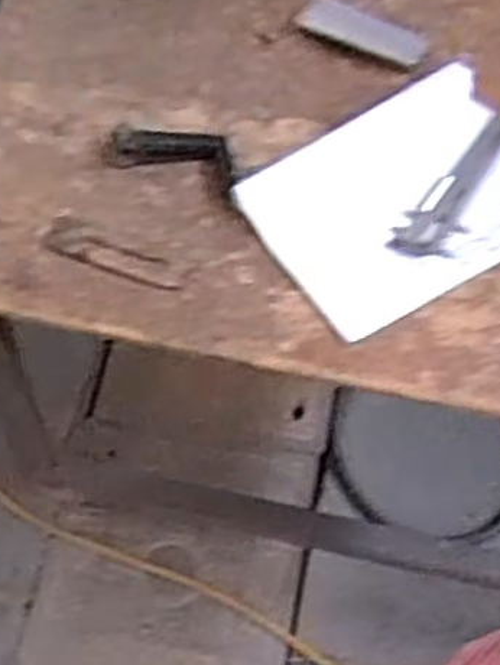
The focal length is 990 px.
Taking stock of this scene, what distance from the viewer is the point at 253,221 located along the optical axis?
41.37 inches

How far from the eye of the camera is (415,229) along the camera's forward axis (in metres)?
1.065

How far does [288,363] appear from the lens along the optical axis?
97.4 centimetres

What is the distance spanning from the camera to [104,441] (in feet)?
5.264

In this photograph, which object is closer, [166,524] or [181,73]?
[181,73]

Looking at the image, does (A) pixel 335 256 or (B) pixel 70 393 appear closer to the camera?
(A) pixel 335 256

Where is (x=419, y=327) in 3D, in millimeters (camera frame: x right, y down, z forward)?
(166, -3, 994)

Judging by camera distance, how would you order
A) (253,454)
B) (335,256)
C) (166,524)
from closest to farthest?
(335,256)
(166,524)
(253,454)

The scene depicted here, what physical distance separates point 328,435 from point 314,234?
26.14 inches

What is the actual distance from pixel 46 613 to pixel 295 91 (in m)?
0.829

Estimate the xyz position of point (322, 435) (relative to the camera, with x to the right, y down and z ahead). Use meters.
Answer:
(0.121, 0.172, 1.645)

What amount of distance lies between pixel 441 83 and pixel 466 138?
73 millimetres

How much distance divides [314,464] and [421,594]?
11.62 inches

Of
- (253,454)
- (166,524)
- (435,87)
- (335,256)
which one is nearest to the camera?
(335,256)

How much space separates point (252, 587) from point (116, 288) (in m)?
0.630

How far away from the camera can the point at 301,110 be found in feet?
3.815

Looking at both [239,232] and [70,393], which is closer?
[239,232]

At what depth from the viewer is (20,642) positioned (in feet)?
4.705

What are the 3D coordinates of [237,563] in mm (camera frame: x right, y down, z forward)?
(-18, 347, 1470)

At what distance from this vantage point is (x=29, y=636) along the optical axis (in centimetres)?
144.0

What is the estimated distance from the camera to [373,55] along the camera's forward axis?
121.4 cm

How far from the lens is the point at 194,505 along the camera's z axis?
147.1 centimetres

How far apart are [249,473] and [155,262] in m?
0.665
